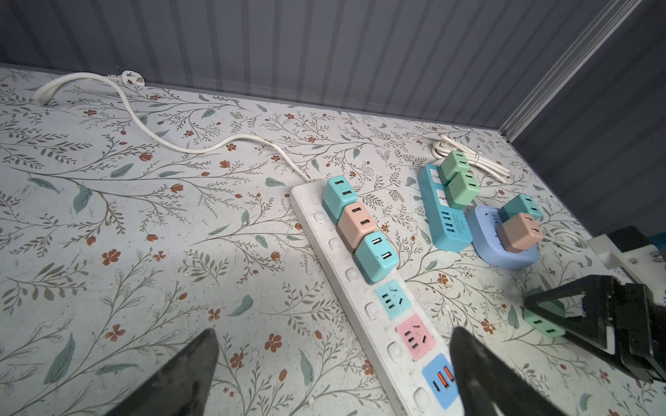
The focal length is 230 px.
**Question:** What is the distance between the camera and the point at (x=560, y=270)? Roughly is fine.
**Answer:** I'd estimate 16 inches.

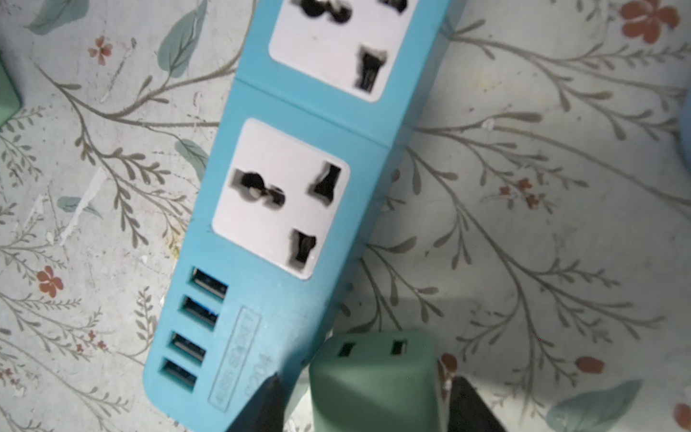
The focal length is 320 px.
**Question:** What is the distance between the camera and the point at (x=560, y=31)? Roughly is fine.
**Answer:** I'd estimate 4 inches.

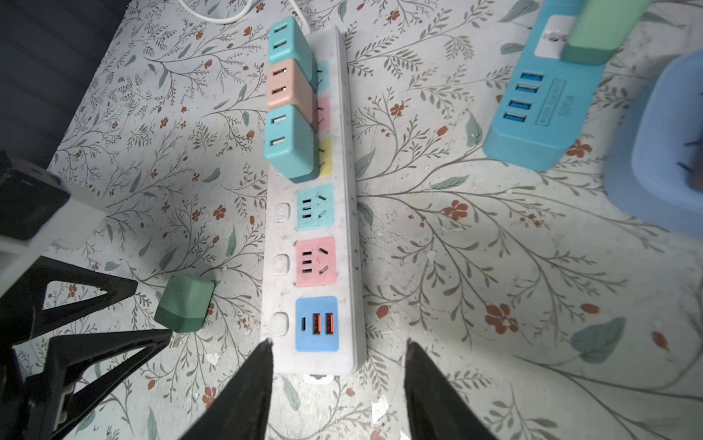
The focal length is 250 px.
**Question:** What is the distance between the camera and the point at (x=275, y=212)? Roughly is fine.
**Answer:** I'd estimate 8 inches.

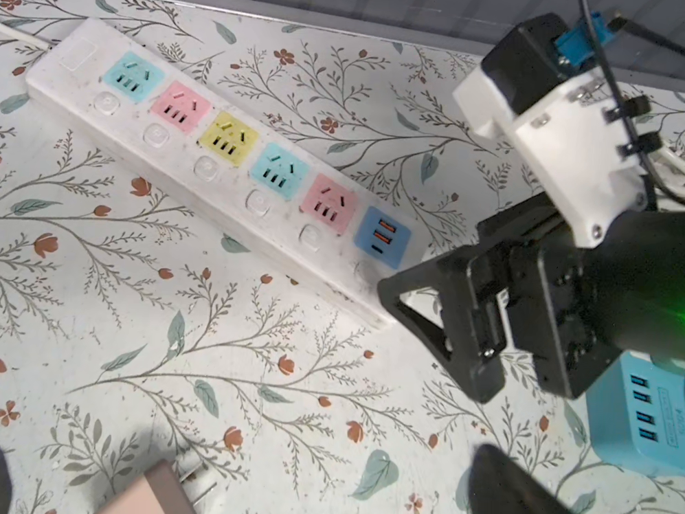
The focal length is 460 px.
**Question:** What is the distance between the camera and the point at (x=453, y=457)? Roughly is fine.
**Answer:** I'd estimate 13 inches.

